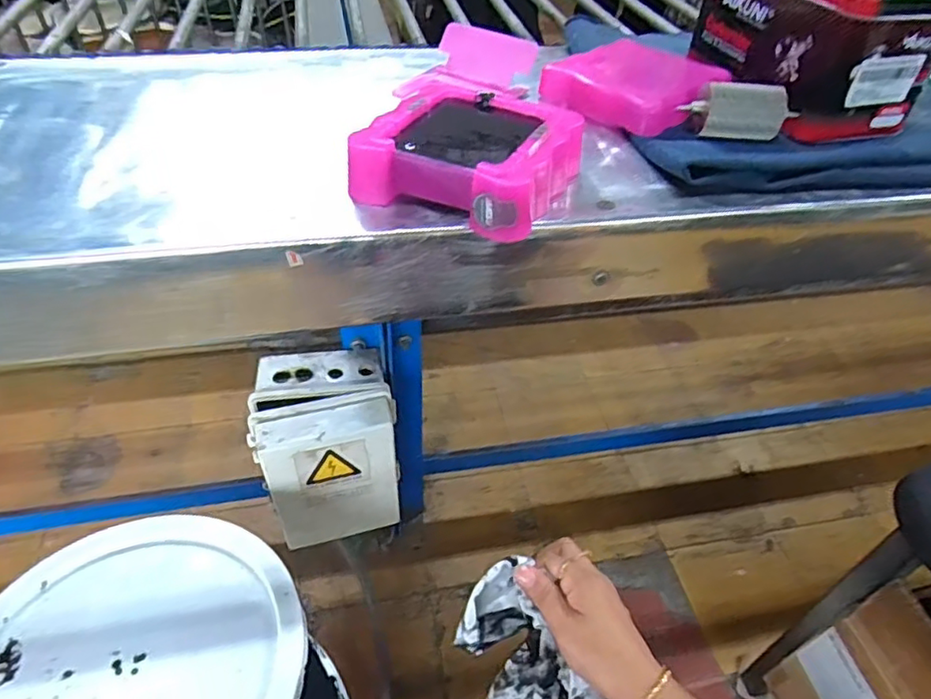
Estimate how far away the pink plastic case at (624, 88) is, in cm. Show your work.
Endpoints: (539, 95), (732, 77)
Actual span ≈ 14.5 cm
Span in the image = √((732 − 539)² + (95 − 77)²) = 194 px
Focal length ≈ 610 px
Depth = focal length × actual span ÷ span in the image = 610 × 14.5 ÷ 194 = 45.6 cm
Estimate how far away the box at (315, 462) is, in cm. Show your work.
Endpoints: (320, 351), (320, 544)
Actual span ≈ 24.5 cm
Span in the image = 544 − 351 = 193 px
Depth = focal length × actual span ÷ span in the image = 610 × 24.5 ÷ 193 = 77.4 cm
